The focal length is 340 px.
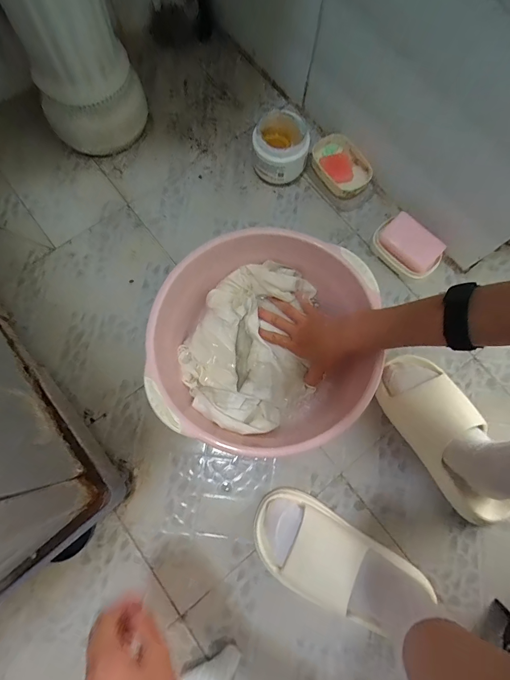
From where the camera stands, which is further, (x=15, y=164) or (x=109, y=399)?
(x=15, y=164)

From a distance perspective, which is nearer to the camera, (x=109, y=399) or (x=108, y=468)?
(x=108, y=468)

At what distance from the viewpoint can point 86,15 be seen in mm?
460

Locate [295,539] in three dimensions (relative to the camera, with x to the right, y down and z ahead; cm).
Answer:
(5.6, 27.5, 46.1)

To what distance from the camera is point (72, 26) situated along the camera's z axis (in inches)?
18.07

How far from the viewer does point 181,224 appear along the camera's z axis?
628 millimetres

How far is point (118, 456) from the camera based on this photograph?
20.42 inches

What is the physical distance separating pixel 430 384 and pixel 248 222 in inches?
16.54

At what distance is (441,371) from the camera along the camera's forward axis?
53.1 cm

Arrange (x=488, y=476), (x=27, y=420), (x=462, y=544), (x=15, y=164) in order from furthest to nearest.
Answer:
(x=15, y=164) > (x=462, y=544) > (x=488, y=476) > (x=27, y=420)

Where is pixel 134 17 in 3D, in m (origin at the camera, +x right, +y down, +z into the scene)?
(-0.244, -0.652, 0.677)

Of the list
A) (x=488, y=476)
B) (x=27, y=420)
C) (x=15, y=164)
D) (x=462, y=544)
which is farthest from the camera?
(x=15, y=164)

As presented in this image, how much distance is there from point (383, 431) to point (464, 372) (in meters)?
0.177

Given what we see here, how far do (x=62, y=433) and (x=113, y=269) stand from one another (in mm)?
296

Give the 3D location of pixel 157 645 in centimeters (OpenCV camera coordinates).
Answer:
(-8.8, 27.7, 30.4)

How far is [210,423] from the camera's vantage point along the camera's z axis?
0.450 metres

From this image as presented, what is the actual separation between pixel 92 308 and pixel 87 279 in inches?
2.26

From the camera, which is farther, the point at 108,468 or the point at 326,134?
the point at 326,134

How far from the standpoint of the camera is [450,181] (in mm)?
577

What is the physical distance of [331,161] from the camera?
638mm

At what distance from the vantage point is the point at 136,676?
10.89 inches

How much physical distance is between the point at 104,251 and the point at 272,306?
32.8 centimetres

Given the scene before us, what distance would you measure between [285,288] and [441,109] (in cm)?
35.8
